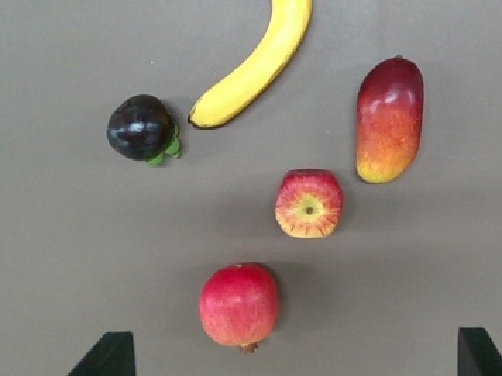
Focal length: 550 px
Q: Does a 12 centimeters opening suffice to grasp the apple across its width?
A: Yes.
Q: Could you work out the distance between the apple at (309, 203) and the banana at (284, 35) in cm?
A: My estimate is 15.8 centimeters.
